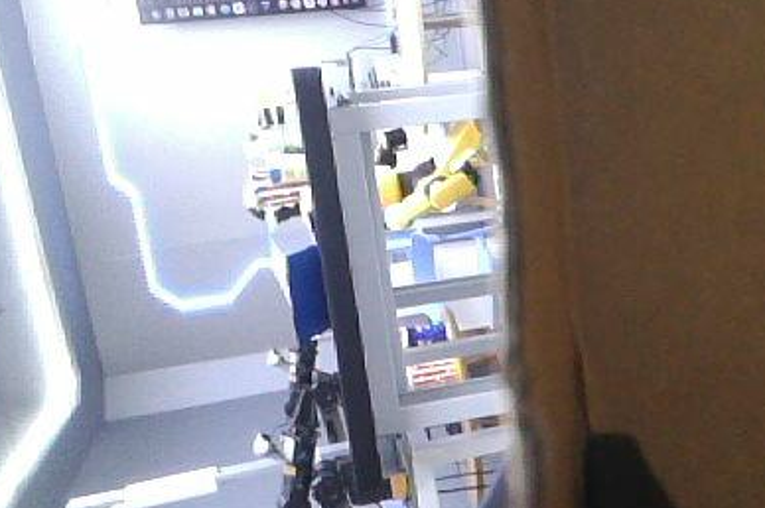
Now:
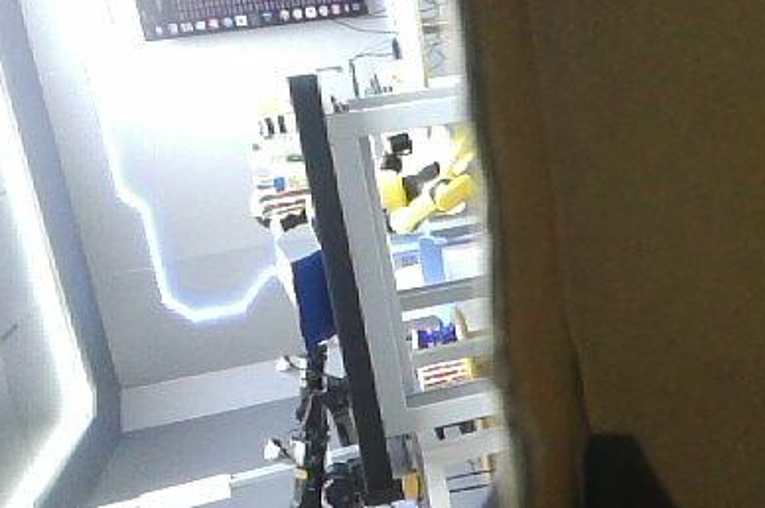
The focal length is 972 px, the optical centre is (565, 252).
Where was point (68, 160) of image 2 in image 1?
[59, 144]
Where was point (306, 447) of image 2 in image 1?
[296, 443]
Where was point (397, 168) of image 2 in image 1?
[391, 163]
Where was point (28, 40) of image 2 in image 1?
[23, 22]
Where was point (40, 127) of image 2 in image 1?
[32, 109]
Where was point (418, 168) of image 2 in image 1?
[414, 164]
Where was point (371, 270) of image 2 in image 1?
[368, 266]
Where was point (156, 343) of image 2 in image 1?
[143, 331]
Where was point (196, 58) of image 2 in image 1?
[192, 43]
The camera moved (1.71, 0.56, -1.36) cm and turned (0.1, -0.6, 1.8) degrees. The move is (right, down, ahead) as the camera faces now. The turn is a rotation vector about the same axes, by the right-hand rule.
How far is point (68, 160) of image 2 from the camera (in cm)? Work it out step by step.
Same point in image 1: (59, 144)
Lens distortion: small
Without the rotation = (59, 144) rotated by (-0.1, 0.6, -1.8) degrees = (69, 162)
Parallax in y = 162 − 160 = 2 px, too small to triangulate
Estimated depth ≈ 491.2 cm
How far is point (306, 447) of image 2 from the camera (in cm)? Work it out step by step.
Same point in image 1: (296, 443)
Lens distortion: small
Without the rotation = (296, 443) rotated by (-0.1, 0.6, -1.8) degrees = (313, 452)
Parallax in x = 313 − 306 = 7 px, too small to triangulate
Estimated depth ≈ 204.1 cm
